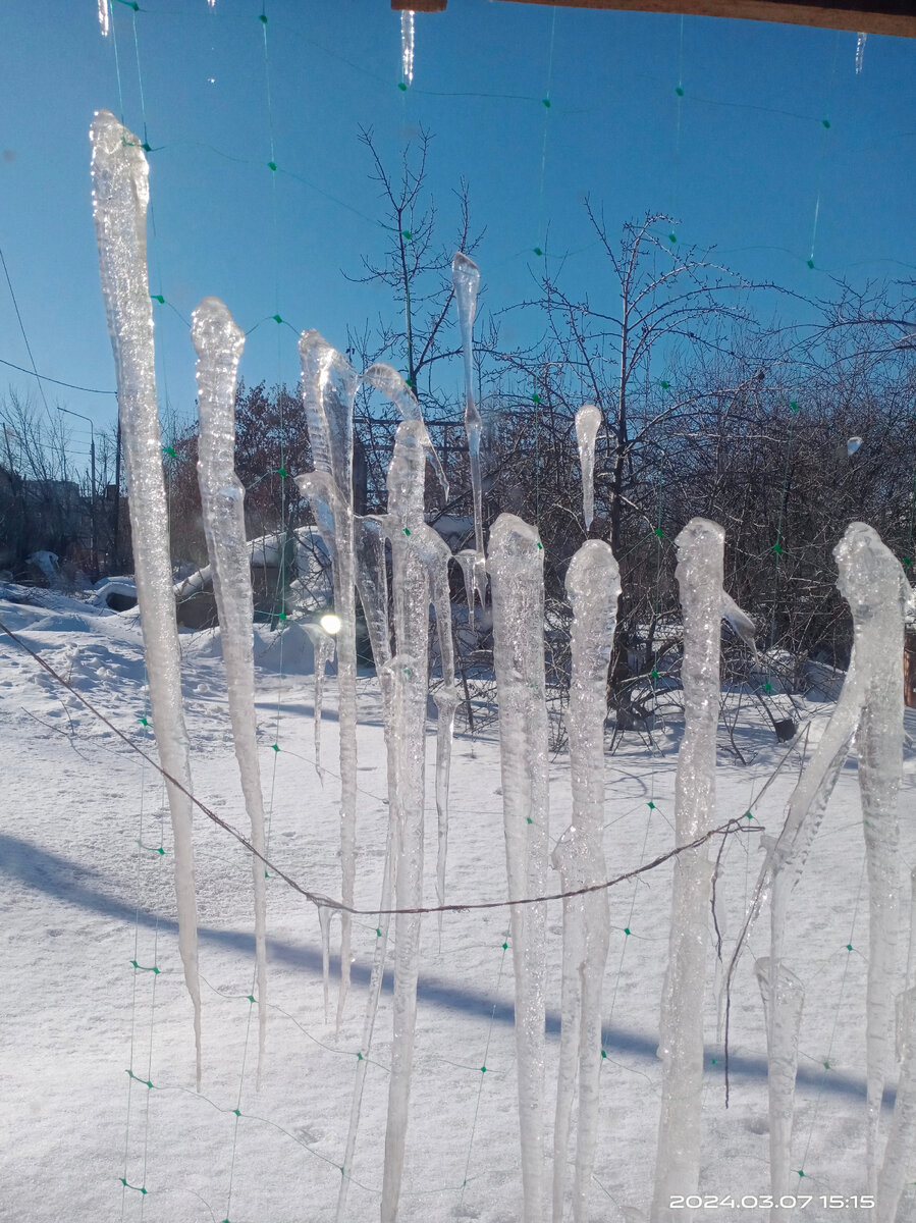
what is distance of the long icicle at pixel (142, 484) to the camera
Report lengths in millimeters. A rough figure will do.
890

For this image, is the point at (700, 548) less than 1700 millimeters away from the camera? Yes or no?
Yes.

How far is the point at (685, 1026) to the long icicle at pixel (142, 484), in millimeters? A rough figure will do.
703

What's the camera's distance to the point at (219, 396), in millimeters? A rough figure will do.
911

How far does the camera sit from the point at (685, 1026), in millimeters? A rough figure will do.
893

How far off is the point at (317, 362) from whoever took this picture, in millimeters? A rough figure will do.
979

